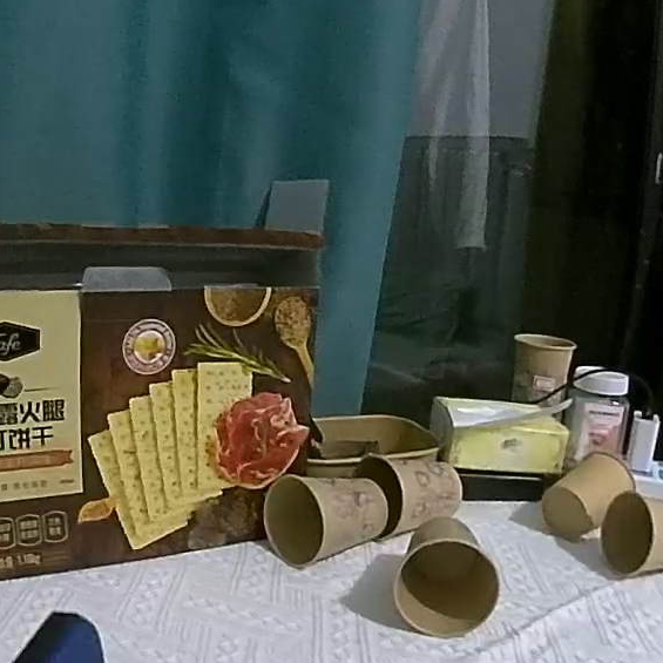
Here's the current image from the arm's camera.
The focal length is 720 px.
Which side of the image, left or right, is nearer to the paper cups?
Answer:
right
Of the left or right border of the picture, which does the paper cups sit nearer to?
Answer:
right
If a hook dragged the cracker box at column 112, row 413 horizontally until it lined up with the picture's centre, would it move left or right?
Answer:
right
